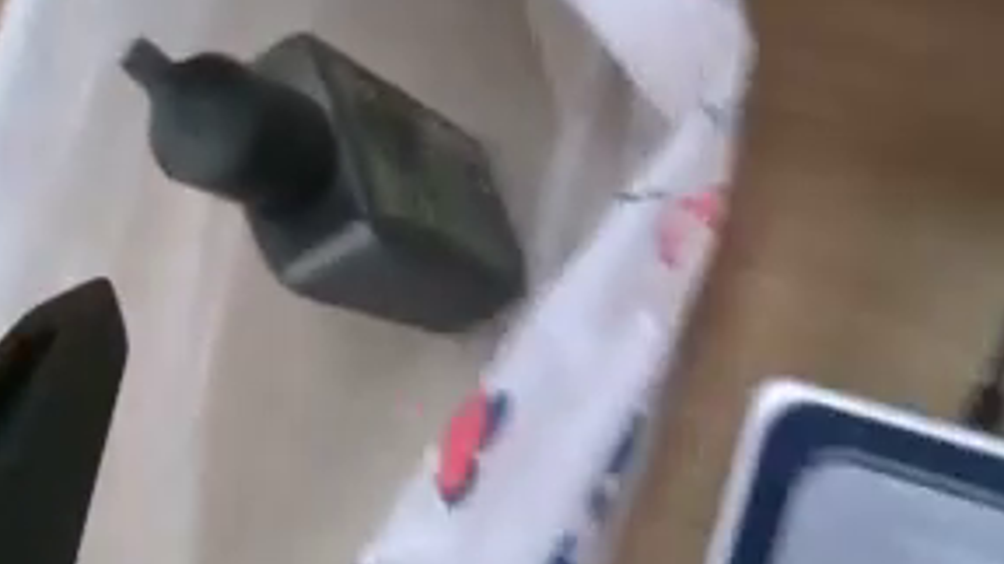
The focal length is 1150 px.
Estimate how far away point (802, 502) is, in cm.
25.6
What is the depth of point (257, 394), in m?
0.379
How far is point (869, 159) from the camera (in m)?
0.322
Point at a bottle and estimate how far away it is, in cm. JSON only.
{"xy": [295, 134], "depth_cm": 26.7}
